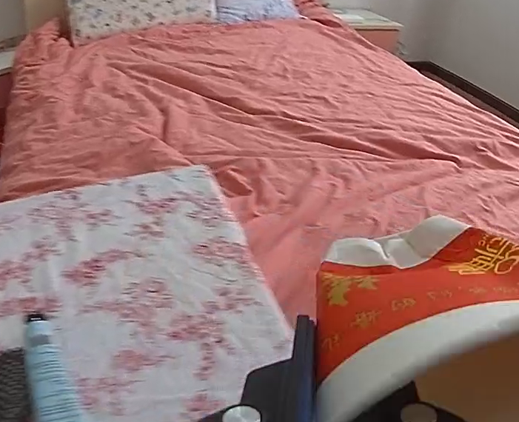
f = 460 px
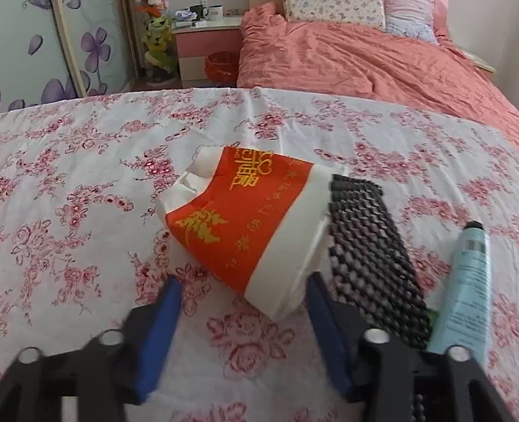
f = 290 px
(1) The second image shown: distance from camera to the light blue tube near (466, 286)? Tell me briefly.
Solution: Approximately 12 cm.
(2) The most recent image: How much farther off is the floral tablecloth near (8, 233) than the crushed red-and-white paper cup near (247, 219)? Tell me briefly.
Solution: 3 cm farther.
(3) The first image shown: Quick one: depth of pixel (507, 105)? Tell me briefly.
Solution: The depth is 247 cm.
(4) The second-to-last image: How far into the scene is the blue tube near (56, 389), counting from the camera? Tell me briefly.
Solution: It's 25 cm away.
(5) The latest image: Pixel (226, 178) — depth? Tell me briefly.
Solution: Pixel (226, 178) sits about 15 cm away.
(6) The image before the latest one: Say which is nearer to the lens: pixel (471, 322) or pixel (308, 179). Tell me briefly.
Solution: That would be pixel (471, 322).
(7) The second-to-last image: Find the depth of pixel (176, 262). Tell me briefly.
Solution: 36 cm.
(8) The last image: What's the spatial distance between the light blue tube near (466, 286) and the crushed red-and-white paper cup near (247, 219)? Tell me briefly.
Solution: About 11 cm apart.
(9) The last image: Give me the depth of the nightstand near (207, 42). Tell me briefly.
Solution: It's about 150 cm away.
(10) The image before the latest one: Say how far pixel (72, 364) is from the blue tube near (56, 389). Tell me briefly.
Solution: Around 3 cm.
